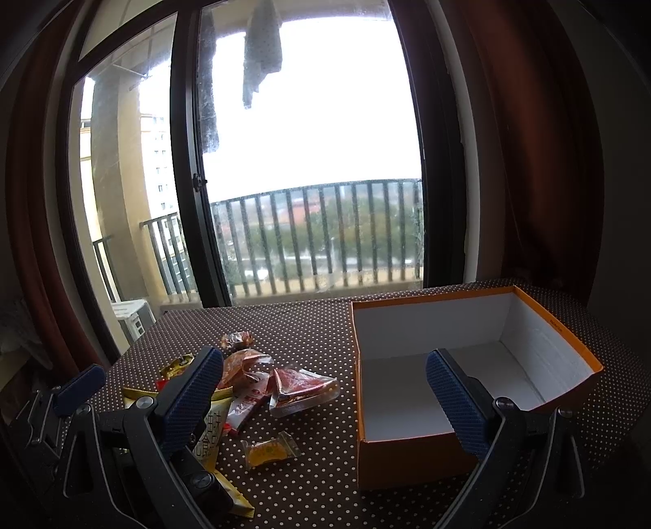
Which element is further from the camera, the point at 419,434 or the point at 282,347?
the point at 282,347

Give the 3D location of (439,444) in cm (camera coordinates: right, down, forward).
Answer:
(8.4, 12.1, 13.7)

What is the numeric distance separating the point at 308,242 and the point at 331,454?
0.62 metres

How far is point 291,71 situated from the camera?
21.69 inches

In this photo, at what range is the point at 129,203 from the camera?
1.68m

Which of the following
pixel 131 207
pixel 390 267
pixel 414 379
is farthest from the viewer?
pixel 131 207

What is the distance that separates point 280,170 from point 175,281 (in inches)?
76.01

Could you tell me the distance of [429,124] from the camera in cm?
56.9

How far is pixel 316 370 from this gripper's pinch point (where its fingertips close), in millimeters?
269

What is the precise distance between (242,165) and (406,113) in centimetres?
51.2

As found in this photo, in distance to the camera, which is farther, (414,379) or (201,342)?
(201,342)

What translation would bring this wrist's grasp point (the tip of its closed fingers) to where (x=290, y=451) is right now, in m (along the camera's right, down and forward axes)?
(-0.039, 0.158, 0.101)

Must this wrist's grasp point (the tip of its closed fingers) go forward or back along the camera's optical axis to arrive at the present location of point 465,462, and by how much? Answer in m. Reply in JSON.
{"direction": "forward", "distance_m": 0.025}

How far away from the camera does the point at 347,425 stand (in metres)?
0.27

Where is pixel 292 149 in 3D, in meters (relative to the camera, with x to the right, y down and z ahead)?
(-0.089, -0.366, 0.651)

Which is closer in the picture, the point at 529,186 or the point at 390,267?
the point at 529,186

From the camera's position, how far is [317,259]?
0.79 m

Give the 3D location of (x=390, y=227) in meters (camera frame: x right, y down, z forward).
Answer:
(0.204, -0.153, 0.738)

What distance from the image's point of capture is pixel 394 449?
0.14m

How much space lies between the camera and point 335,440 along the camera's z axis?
250mm

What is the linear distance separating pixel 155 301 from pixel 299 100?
2223 millimetres

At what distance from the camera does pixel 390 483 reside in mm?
172

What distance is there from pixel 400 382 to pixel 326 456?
0.483ft

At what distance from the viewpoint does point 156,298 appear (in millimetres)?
2021

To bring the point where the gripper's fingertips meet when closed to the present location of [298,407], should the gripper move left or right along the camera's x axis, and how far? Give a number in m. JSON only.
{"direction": "left", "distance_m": 0.031}

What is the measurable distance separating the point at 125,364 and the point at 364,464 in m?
0.51

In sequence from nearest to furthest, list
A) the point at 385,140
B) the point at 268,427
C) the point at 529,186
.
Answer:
the point at 268,427 < the point at 529,186 < the point at 385,140
